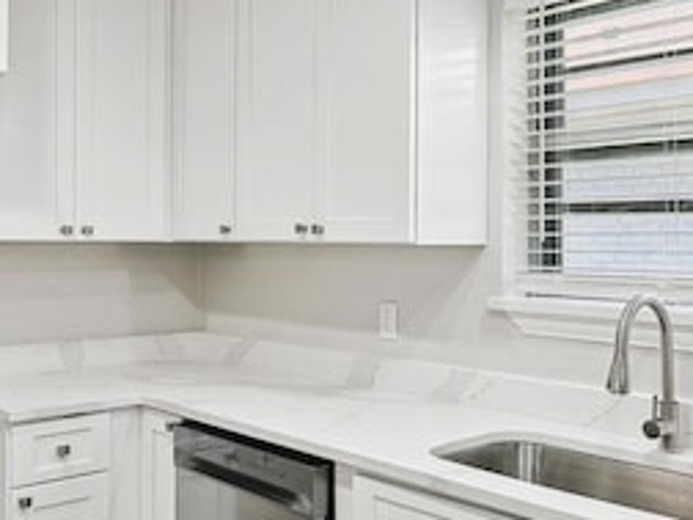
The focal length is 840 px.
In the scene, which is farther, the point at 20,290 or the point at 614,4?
the point at 20,290

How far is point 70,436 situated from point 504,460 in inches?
47.8

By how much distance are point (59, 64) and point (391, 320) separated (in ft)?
4.56

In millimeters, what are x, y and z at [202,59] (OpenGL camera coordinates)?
(-511, 704, -2926)

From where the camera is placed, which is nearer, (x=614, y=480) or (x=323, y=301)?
(x=614, y=480)

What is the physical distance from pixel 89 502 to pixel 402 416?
955mm

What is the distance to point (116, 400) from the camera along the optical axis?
2.49 meters

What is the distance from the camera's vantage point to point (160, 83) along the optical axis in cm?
303

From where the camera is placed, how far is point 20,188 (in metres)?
2.65

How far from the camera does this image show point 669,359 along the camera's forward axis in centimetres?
192

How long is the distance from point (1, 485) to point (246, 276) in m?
1.26

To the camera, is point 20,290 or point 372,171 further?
point 20,290

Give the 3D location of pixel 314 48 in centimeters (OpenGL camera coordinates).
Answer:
(-10, 63, -250)

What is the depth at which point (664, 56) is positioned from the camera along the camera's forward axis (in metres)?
2.16

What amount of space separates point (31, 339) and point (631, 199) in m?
2.03

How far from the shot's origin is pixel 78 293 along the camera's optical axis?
10.1 ft

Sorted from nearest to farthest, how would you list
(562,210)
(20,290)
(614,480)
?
1. (614,480)
2. (562,210)
3. (20,290)

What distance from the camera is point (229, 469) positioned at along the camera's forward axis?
224 cm

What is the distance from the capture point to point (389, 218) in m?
2.30

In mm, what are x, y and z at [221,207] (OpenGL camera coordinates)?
(-429, 178, -2839)

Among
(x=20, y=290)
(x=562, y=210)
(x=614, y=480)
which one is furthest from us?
(x=20, y=290)

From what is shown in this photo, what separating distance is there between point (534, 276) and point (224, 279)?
140cm

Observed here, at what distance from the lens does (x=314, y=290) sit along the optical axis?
118 inches
